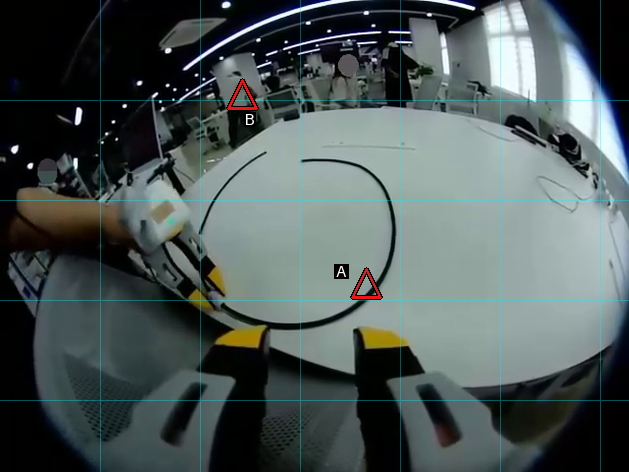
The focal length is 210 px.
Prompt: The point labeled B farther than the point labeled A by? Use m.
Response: Around 2.780 m

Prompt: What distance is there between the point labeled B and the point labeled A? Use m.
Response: Around 4.150 m

